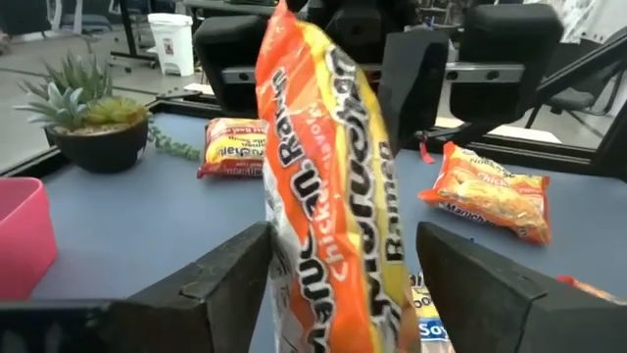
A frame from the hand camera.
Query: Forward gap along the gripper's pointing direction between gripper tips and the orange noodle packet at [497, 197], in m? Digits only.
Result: 0.213
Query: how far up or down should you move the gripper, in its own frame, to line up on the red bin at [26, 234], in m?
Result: 0.064 down
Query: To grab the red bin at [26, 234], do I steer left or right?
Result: left
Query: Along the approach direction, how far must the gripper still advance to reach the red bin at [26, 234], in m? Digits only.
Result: 0.110
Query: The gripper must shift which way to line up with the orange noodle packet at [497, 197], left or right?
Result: right
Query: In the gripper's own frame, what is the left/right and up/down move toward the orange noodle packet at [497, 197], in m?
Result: 0.182 right; 0.077 down
